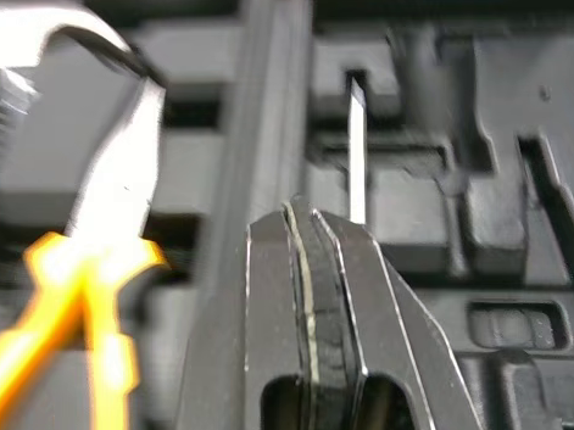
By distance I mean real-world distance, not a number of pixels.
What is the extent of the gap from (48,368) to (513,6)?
0.667 feet

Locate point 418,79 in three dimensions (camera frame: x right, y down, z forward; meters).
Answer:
(0.048, -0.050, 0.179)

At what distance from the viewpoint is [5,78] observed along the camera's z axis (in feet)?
0.592

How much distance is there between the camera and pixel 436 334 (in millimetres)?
63

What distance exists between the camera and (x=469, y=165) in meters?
0.150

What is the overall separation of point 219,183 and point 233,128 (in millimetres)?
21

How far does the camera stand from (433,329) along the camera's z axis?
0.063 m

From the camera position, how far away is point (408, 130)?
0.166m

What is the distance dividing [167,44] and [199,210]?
0.078 metres

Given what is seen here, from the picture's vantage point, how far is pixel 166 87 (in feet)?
0.563

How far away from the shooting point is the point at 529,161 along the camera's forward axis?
0.146 meters

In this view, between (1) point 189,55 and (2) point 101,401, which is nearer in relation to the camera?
(2) point 101,401

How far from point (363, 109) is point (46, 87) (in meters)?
0.115

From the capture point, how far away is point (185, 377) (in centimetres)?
5.6

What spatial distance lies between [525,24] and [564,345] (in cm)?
12.9

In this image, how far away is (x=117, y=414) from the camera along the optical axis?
106 mm

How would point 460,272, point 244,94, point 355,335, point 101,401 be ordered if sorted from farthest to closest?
point 244,94, point 460,272, point 101,401, point 355,335

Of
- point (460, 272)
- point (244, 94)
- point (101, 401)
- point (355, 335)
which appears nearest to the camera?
point (355, 335)

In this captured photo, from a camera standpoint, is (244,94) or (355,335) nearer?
(355,335)

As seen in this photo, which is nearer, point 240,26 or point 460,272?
point 460,272

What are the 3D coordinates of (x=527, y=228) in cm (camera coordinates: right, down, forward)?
(6.5, 0.4, 13.0)

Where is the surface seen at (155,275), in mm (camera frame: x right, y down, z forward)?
(-35, 16, 128)
